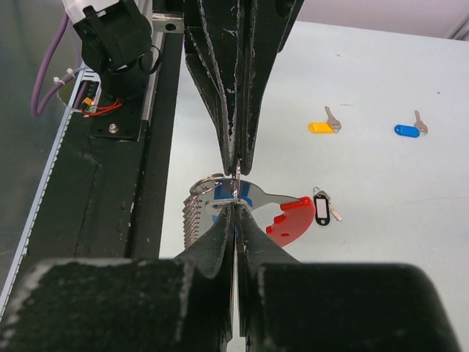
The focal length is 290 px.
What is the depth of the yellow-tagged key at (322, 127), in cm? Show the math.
True size ≈ 4.1 cm
Endpoints: (308, 127), (331, 127)
Size in pixels = 331 − 308 = 23 px
Distance = focal length × true size ÷ size in pixels = 290 × 4.1 ÷ 23 = 51.7 cm
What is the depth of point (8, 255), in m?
0.342
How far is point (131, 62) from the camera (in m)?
0.410
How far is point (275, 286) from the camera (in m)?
0.033
